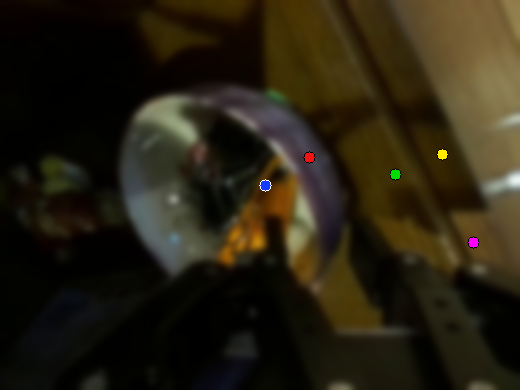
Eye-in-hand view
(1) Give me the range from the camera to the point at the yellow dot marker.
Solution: It's roughly 16.5 cm from the lens.
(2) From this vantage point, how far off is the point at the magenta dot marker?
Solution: Its depth is about 17.4 cm.
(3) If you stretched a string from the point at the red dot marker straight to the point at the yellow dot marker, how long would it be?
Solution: About 6.0 cm apart.
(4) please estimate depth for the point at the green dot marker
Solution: About 16.6 cm from the camera.
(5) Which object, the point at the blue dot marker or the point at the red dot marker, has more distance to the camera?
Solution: That's the point at the blue dot marker.
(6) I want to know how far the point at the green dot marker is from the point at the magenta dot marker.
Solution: 4.7 cm
